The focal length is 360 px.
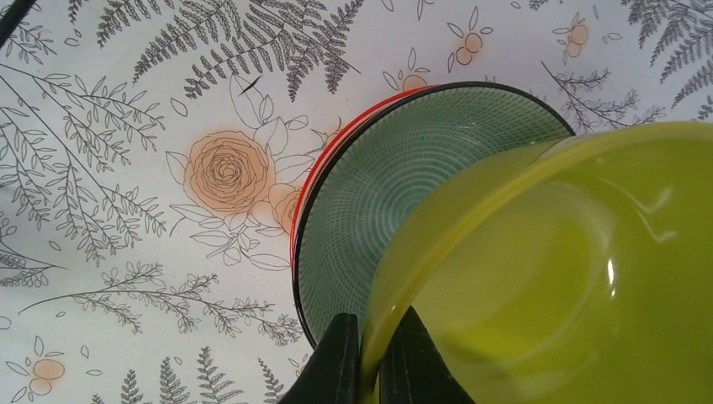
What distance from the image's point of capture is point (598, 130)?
0.20m

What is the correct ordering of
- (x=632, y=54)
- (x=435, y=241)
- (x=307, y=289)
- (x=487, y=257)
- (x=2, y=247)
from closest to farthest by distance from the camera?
(x=435, y=241) < (x=307, y=289) < (x=487, y=257) < (x=2, y=247) < (x=632, y=54)

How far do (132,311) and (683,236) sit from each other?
0.23m

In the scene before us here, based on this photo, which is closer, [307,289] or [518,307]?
[307,289]

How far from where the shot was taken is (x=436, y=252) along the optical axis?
2.73 inches

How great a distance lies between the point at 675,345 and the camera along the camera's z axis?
0.423ft

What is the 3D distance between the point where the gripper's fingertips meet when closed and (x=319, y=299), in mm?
30

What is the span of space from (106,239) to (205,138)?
6.6cm

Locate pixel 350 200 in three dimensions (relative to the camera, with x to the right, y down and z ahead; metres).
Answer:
(-0.003, -0.002, 0.145)

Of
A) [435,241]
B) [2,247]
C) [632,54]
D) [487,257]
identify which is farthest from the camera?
[632,54]

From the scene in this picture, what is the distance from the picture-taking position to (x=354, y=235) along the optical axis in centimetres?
15.1

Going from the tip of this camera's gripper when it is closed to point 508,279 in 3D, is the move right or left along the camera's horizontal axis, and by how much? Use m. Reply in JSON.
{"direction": "right", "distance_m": 0.056}

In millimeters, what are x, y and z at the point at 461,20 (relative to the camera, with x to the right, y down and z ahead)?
(50, -90, 176)

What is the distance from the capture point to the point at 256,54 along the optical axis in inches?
6.34

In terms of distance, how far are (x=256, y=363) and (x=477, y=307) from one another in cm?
12.4

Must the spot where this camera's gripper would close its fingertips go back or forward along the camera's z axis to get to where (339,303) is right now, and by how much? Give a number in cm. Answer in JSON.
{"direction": "forward", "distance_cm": 3.9}

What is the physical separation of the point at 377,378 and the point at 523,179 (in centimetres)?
4.8

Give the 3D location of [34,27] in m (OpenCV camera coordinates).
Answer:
(-0.129, -0.071, 0.143)

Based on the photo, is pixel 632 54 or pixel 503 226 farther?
pixel 632 54

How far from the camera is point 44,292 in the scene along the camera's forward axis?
0.542 feet

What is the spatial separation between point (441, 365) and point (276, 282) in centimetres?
13.8

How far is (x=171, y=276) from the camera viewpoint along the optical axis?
175 millimetres

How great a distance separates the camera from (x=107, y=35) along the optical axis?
0.15m

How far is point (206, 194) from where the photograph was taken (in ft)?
0.56

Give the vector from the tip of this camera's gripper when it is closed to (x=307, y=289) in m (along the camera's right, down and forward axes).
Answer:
(-0.018, -0.008, 0.017)

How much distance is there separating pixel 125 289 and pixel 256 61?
0.12m

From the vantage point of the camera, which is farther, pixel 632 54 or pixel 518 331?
pixel 632 54
